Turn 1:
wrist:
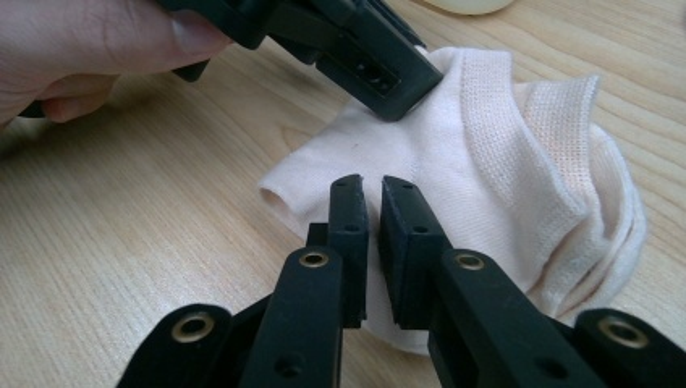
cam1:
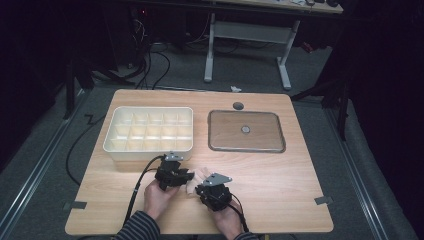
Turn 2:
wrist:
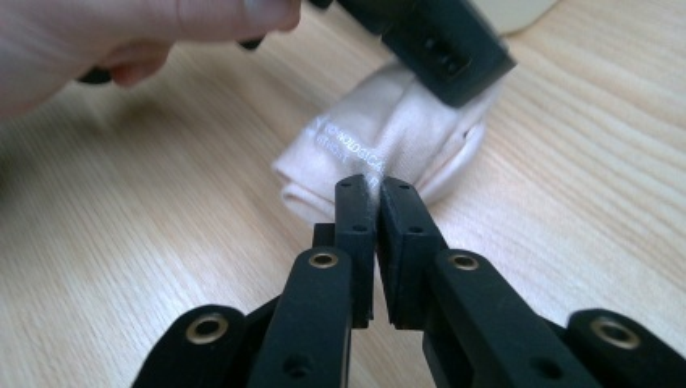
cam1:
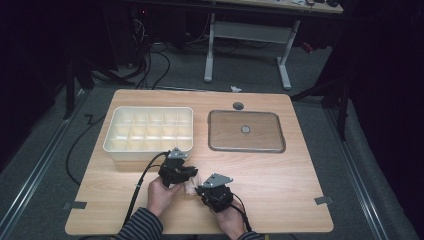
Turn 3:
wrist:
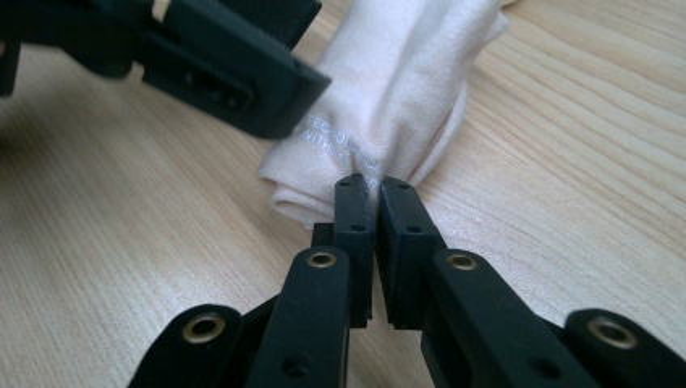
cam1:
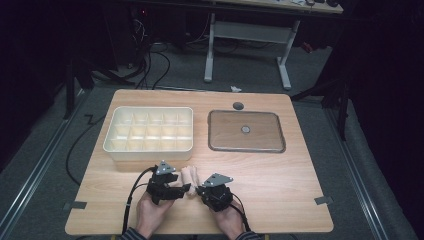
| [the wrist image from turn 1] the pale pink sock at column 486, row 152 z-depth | 96mm. |
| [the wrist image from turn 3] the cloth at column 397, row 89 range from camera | 93mm. |
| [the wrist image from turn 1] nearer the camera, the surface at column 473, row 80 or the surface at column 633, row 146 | The surface at column 473, row 80. |
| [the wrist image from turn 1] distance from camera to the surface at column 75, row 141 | 148mm. |
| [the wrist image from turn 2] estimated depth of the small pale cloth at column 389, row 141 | 98mm. |
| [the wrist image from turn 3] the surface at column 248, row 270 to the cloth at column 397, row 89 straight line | 71mm. |
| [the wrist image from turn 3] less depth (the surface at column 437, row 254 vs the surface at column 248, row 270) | The surface at column 437, row 254. |
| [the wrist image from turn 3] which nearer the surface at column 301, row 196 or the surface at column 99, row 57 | The surface at column 99, row 57. |
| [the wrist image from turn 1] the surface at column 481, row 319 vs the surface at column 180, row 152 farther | The surface at column 180, row 152. |
